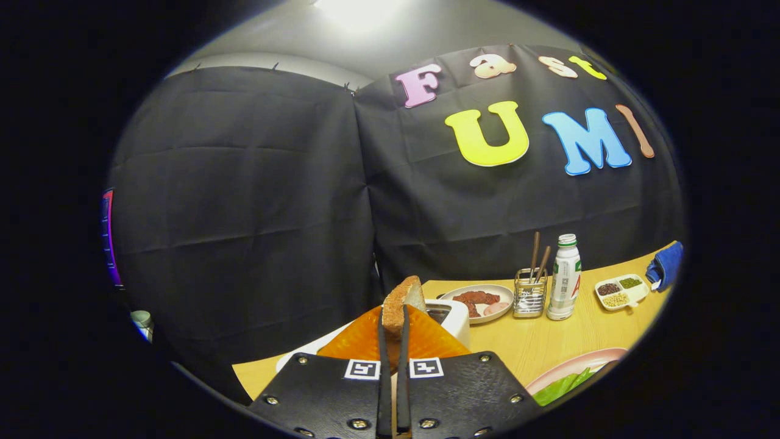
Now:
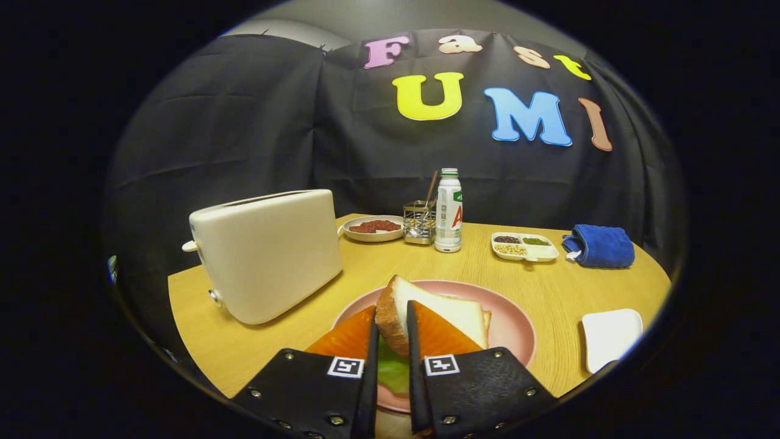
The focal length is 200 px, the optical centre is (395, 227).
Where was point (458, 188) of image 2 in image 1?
[577, 256]
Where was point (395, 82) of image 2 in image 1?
[448, 121]
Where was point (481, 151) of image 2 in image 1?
[559, 192]
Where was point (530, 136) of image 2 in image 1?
[599, 164]
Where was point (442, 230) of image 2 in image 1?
[560, 302]
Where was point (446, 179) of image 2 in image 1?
[565, 250]
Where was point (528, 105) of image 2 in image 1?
[585, 127]
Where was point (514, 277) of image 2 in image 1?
[622, 326]
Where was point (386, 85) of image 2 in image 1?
[439, 126]
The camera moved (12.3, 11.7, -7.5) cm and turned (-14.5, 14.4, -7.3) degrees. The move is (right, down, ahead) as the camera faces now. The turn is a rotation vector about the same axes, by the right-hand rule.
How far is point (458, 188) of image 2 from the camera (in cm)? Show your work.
Match in image 1: (577, 256)
Lens distortion: too large to triangulate
Depth ≈ 40.7 cm
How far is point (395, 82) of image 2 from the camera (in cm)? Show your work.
Match in image 1: (448, 121)
Lens distortion: too large to triangulate
Depth ≈ 66.5 cm
